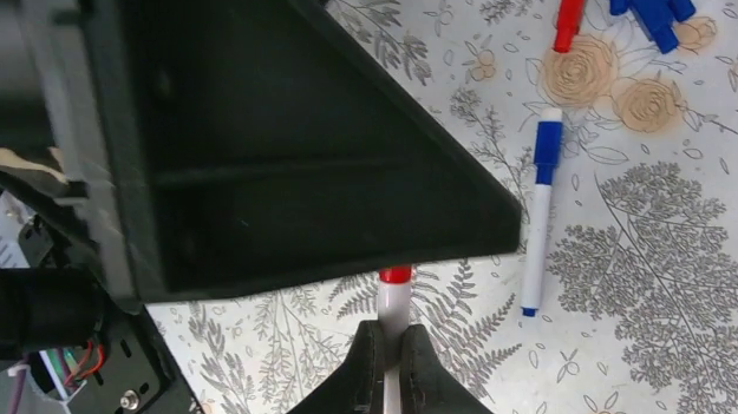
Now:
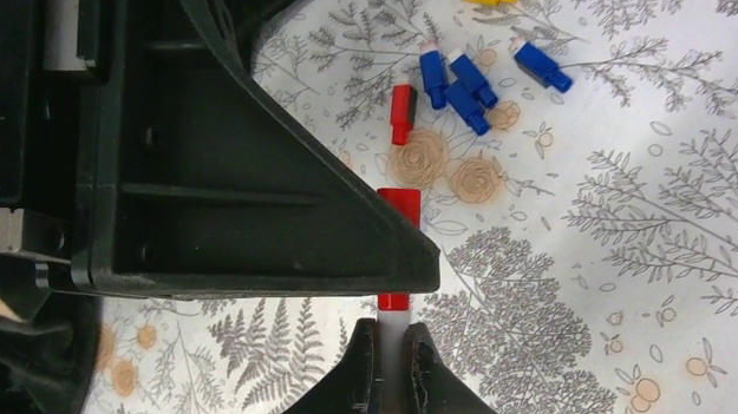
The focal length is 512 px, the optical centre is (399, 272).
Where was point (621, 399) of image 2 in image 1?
out of view
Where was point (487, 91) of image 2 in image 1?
[684, 1]
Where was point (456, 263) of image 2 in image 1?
[609, 196]
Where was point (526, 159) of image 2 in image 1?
[713, 89]
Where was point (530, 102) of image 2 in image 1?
[733, 21]
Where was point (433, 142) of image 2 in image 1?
[602, 54]
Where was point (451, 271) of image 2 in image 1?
[602, 204]
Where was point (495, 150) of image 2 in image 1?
[677, 73]
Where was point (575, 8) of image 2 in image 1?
out of view
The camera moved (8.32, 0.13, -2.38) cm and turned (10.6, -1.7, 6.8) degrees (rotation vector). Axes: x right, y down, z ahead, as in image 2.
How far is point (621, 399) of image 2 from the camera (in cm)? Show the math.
Same point in image 1: out of view, so can't triangulate
Estimated depth ≈ 24.8 cm
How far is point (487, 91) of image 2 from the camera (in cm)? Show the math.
Same point in image 1: (684, 1)
Lens distortion: small
With the camera's turn undone = (684, 1) rotated by (-10.6, 1.7, -6.8) degrees = (653, 80)
Parallax in x = 653 - 487 = 166 px
Pixels from centre = 653 - 399 = 254 px
Depth = (focal length * move right - pixels from centre * move ahead) / parallax = (512 * 8.32 - 254 * (-2.38)) / 166 = (4259.84 - (-604.52)) / 166 = 4864.36 / 166 = 29.3 cm
